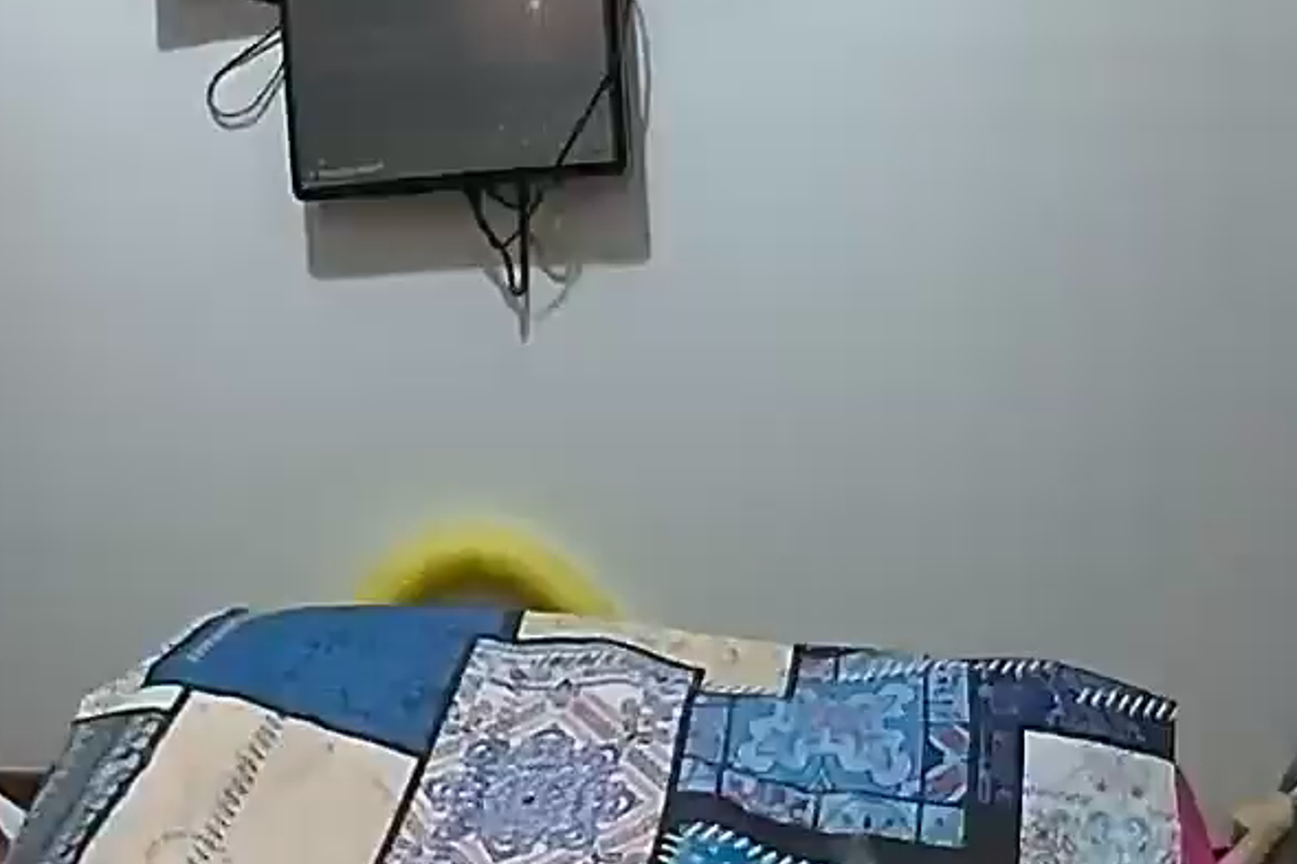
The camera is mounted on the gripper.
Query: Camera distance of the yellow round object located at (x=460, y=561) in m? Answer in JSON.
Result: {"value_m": 1.710}
